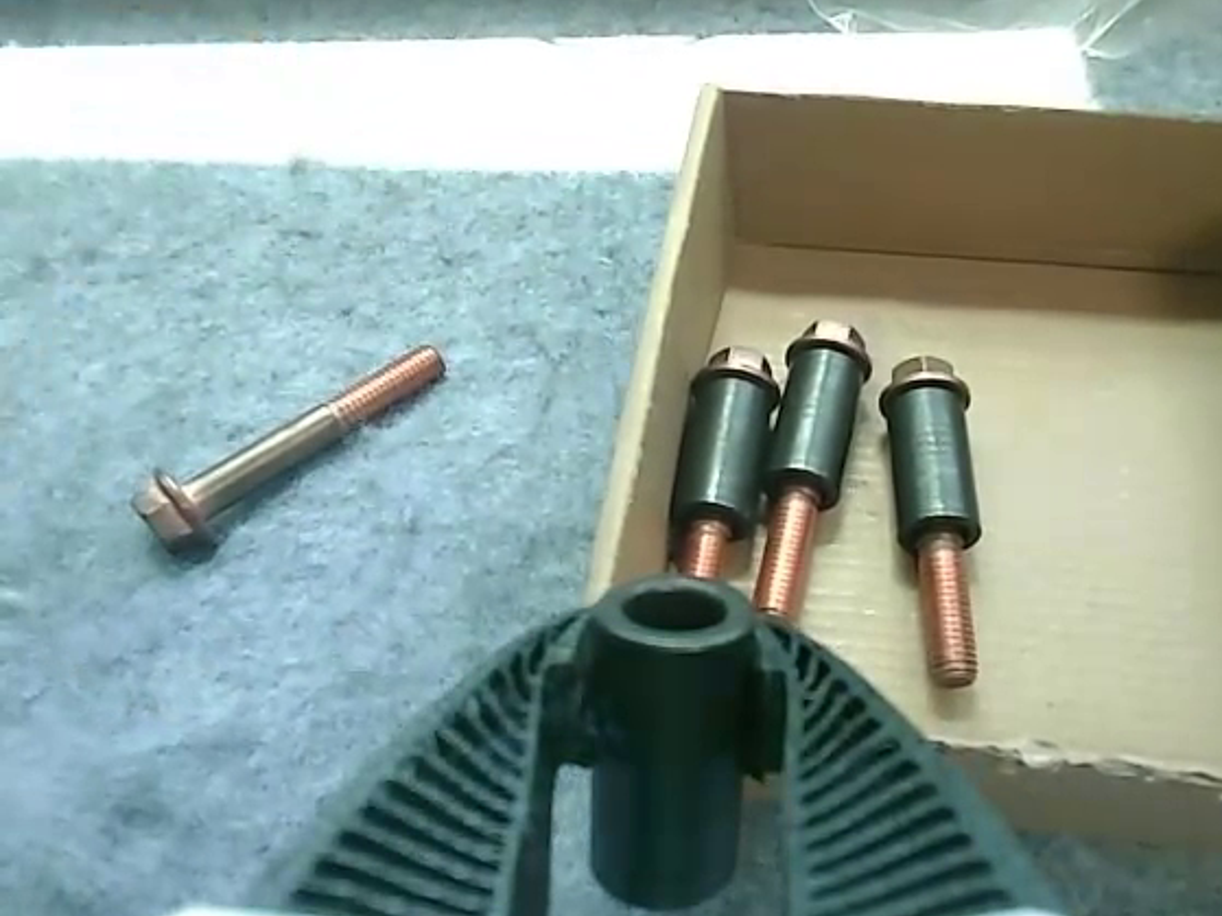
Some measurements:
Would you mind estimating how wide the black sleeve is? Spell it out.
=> two centimetres
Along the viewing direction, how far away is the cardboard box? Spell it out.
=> twenty-five centimetres
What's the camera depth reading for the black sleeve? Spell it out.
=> twelve centimetres
